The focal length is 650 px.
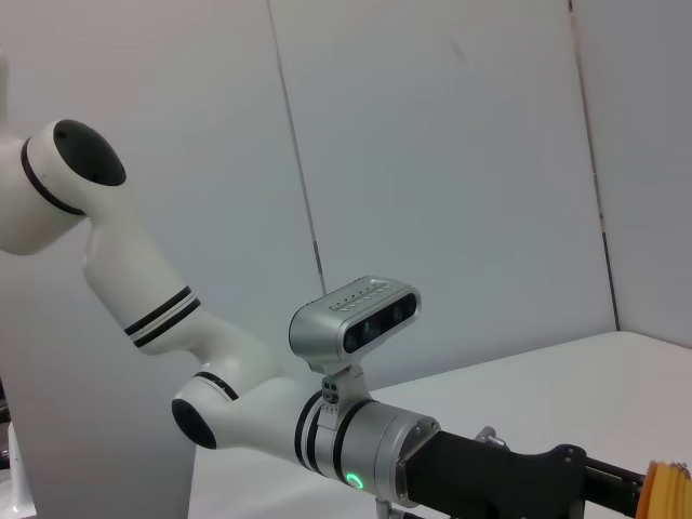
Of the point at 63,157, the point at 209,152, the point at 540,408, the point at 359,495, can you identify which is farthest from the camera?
the point at 209,152

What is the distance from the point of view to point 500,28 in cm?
86.3

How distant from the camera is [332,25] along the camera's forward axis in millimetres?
827

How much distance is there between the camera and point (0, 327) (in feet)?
2.581

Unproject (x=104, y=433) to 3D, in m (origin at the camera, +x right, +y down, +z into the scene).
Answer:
(-0.309, 0.214, 0.821)

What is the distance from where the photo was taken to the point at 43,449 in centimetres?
81.2

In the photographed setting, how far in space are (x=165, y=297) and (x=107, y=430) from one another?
0.402m

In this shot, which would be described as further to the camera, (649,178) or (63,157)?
(649,178)

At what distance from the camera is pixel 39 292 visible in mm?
790

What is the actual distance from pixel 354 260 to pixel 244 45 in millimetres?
299

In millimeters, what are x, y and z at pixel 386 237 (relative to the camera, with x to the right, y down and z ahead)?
(44, -32, 865)

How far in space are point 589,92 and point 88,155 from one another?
65.9 centimetres

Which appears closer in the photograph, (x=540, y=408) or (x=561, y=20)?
(x=540, y=408)

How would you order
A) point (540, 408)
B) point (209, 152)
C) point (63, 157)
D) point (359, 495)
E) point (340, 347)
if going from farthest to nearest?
point (209, 152) → point (540, 408) → point (359, 495) → point (63, 157) → point (340, 347)

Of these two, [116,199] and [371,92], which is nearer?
[116,199]

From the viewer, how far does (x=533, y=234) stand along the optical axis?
35.42 inches

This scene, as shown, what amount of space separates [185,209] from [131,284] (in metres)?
0.332

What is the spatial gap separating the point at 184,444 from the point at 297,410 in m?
0.432

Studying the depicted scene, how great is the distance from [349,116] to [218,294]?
0.283 m

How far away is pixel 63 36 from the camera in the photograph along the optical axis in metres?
0.769

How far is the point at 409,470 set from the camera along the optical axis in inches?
15.45

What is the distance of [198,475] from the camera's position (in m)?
0.696

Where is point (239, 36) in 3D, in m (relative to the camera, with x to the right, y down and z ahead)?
(-0.139, -0.275, 0.804)
